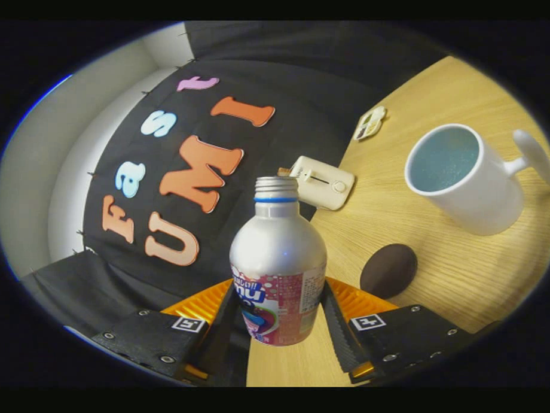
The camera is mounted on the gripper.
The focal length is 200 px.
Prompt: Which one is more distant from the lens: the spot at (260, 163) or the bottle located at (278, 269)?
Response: The spot at (260, 163) is further away.

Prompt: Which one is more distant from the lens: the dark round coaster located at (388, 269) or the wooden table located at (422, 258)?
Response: The dark round coaster is further away.

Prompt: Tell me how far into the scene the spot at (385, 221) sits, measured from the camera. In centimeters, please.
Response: Roughly 26.4 cm from the viewpoint.

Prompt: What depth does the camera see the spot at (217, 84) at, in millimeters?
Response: 672 mm.

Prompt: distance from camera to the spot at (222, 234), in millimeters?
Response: It's about 770 mm away.

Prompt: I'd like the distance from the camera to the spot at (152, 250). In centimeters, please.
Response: It's 78.1 cm away.

